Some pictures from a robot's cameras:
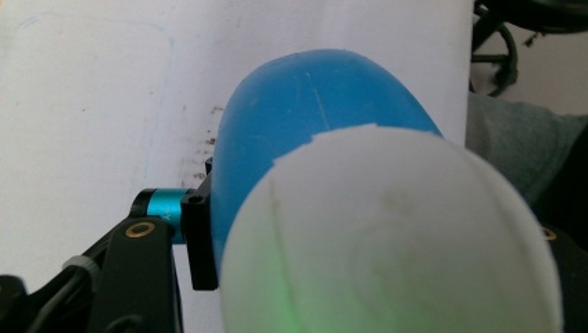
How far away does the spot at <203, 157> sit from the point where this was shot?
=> 29.4 centimetres
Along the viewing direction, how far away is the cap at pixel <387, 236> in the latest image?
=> 6.3 centimetres
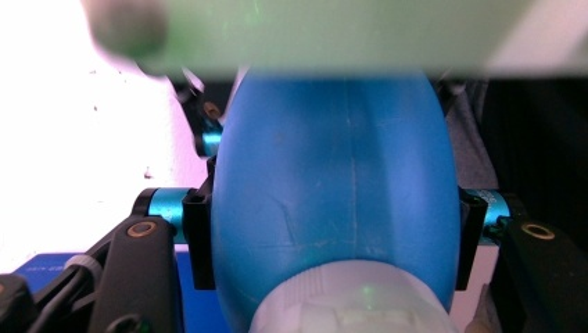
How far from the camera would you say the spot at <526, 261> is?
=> 6.3 centimetres
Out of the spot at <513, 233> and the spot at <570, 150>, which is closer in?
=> the spot at <513, 233>
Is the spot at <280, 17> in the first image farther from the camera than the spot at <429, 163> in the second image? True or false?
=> true
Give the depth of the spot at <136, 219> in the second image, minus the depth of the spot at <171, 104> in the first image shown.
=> -22.8 centimetres
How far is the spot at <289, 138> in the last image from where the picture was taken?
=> 6.8 centimetres
